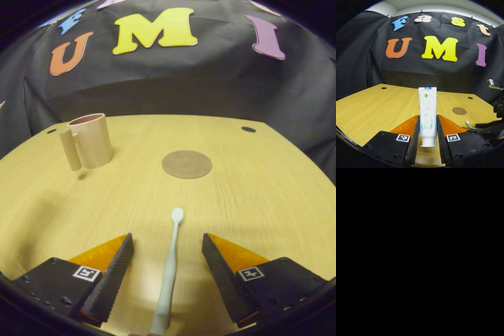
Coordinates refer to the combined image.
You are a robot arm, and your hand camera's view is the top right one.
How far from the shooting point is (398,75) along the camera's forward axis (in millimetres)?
710

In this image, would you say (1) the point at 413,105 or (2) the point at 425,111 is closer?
(2) the point at 425,111

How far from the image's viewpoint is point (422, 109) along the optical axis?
0.131m

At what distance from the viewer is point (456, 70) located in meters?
0.624

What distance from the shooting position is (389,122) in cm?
22.9

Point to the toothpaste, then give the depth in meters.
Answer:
(428, 112), 0.127 meters

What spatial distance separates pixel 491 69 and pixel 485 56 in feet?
0.559

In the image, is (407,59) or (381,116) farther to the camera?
(407,59)

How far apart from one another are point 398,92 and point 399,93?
0.034m

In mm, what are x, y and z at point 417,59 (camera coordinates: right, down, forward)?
(-27, -264, 666)

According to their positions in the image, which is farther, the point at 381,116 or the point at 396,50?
the point at 396,50

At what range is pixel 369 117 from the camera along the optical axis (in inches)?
8.71

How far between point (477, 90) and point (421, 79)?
60.3 cm

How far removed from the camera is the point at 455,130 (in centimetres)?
7.8

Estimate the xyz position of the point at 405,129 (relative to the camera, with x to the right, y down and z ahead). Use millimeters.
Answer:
(-25, 77, 92)

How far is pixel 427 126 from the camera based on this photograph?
0.109 meters

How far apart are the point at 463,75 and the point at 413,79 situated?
488 millimetres

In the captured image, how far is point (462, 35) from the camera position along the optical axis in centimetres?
54.5
